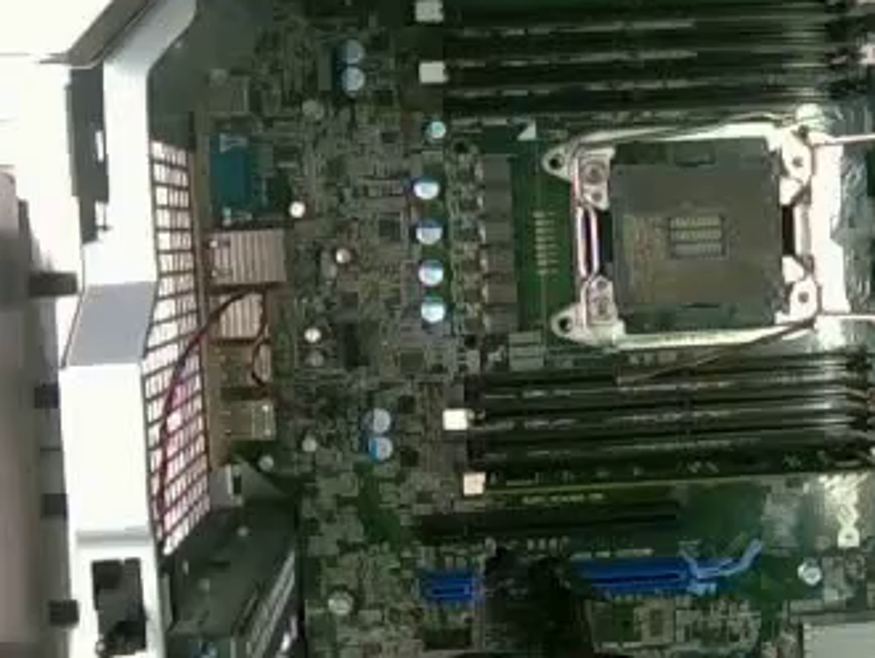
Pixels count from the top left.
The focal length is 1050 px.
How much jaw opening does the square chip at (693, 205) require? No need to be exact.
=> 6 centimetres
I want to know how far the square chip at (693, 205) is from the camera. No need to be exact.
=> Estimated at 36 centimetres.
